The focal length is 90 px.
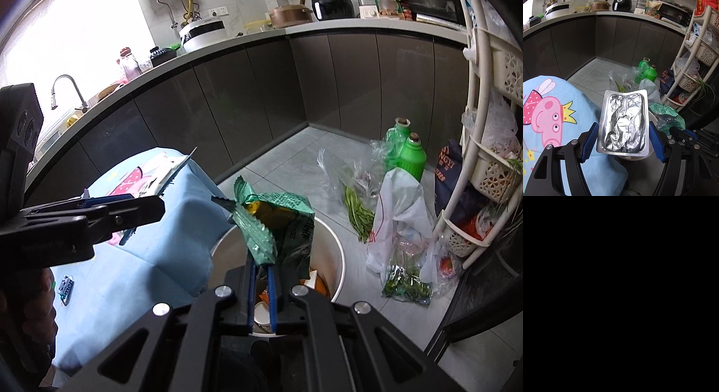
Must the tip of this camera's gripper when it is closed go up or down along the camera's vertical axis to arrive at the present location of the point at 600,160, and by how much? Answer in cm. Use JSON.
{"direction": "down", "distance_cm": 7.2}

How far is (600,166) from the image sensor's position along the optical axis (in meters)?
0.129

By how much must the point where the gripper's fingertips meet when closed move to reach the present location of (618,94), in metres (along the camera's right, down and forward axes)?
(-0.008, -0.044, 0.009)

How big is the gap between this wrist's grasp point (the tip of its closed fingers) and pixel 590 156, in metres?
0.089

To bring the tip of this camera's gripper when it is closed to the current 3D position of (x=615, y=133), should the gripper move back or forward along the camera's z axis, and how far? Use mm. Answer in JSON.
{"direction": "back", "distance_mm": 22}

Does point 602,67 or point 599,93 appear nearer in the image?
point 599,93

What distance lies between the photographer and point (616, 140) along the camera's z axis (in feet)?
0.336

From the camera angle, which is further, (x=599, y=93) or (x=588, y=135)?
(x=599, y=93)

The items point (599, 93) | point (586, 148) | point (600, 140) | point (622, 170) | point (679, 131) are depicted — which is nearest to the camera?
point (586, 148)

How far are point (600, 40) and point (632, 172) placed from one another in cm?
156.2

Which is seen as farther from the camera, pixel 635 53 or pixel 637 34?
pixel 635 53

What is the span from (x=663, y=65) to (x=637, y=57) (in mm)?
351

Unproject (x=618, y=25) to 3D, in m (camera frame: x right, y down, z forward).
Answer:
(-0.042, -0.893, 0.885)

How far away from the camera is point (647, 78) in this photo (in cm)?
80.7

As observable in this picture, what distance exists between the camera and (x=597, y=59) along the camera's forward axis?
4.570ft

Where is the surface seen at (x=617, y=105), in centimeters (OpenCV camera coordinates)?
(-0.4, 1.0, 12.8)

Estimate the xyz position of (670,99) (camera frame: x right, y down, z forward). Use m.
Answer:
(0.457, 0.011, 0.763)

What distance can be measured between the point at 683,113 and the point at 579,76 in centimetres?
127.6

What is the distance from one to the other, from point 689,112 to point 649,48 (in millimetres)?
838

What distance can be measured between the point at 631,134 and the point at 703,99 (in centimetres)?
75.5

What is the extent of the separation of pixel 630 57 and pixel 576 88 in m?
1.096

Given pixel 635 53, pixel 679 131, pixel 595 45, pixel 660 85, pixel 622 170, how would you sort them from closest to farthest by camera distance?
pixel 679 131, pixel 622 170, pixel 660 85, pixel 635 53, pixel 595 45

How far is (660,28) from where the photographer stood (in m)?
0.727

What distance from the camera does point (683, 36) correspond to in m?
0.667

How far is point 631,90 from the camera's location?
0.907m

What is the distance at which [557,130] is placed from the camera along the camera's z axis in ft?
0.511

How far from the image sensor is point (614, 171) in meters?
0.133
